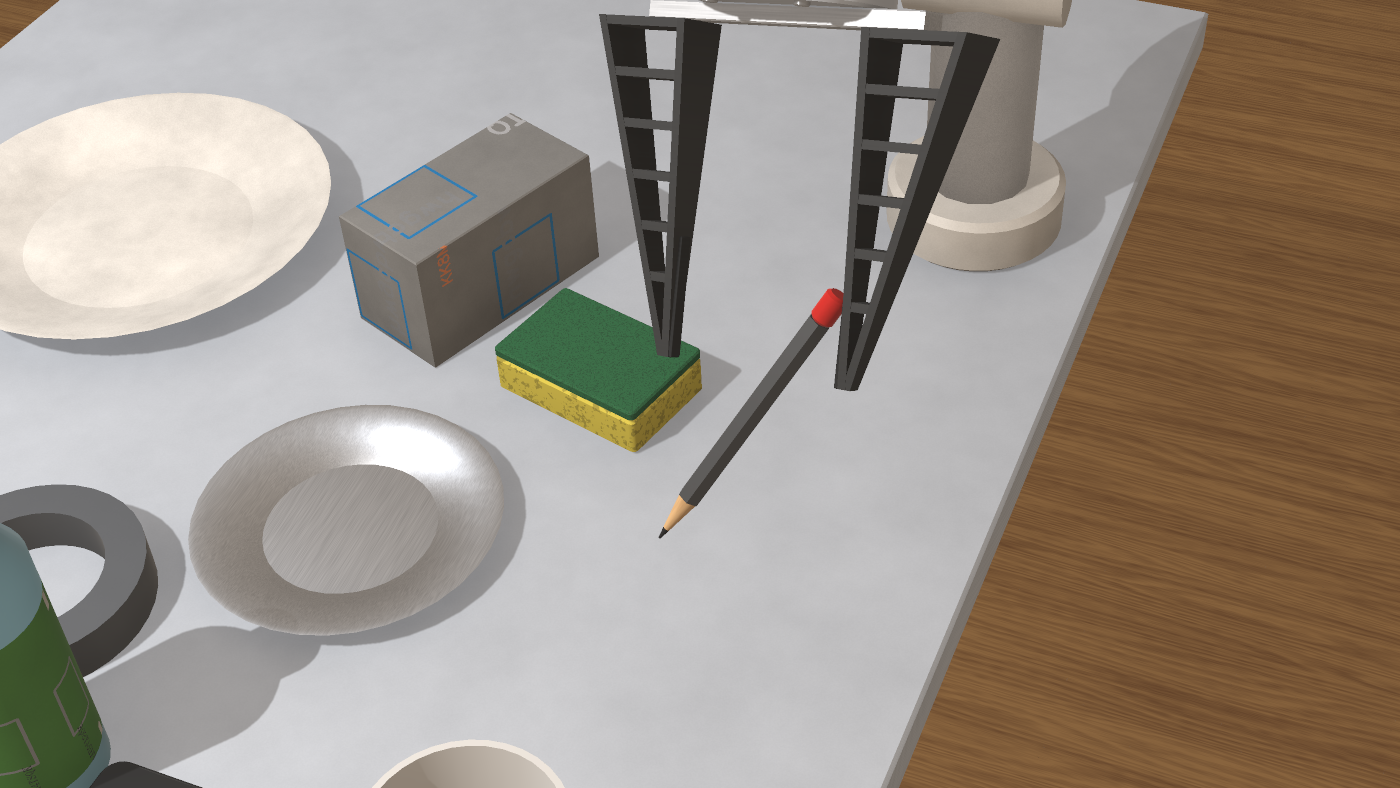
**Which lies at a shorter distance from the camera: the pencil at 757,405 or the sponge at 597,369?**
the pencil

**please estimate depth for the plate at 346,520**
~0.941 m

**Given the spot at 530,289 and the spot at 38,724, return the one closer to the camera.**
the spot at 38,724

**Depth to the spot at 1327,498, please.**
~2.105 m

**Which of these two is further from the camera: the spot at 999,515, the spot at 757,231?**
the spot at 757,231

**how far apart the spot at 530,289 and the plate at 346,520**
~0.189 m

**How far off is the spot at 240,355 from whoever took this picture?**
~1.042 m

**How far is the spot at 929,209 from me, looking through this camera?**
~0.553 m

